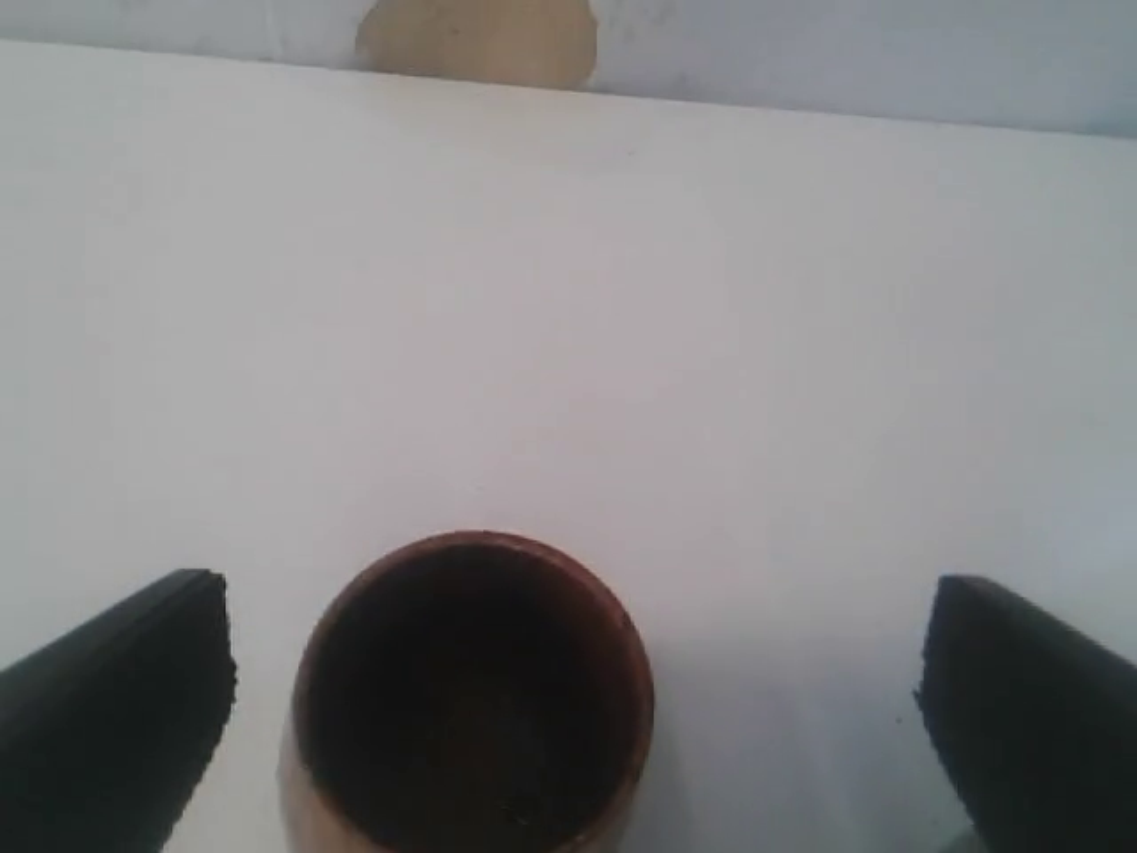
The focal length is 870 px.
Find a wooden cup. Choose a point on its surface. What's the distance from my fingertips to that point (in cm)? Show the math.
Where the fingertips would meet: at (577, 620), depth ≈ 12.0 cm
Wooden cup: at (469, 713), depth ≈ 22.7 cm
Forward = object depth - fingertip depth = 22.7 - 12.0 = 10.7 cm
Right of the fingertips ≈ -2.6 cm
Down from the fingertips ≈ 5.2 cm
Distance = sqrt(forward^2 + right^2 + down^2) = sqrt(10.7^2 + (-2.6)^2 + 5.2^2) = 12.2 cm
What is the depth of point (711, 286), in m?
0.374
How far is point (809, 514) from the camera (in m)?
0.303
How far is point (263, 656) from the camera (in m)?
0.238
